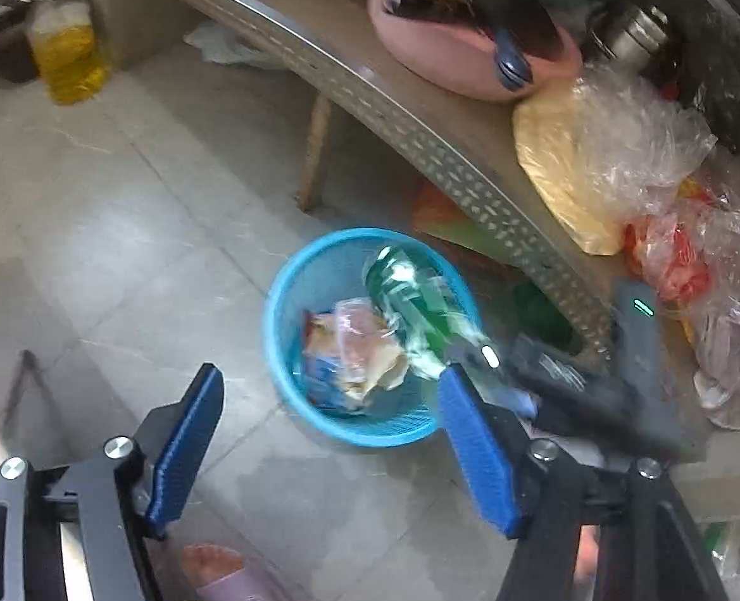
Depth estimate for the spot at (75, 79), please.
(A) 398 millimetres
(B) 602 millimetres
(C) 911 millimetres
B
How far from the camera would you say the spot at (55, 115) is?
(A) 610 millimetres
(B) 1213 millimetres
A
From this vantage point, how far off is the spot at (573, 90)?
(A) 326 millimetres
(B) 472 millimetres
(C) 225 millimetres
A
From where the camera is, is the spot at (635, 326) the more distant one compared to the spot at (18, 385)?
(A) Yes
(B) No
B
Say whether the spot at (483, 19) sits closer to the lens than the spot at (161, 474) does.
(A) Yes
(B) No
B
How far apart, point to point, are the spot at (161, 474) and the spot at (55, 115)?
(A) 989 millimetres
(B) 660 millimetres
A
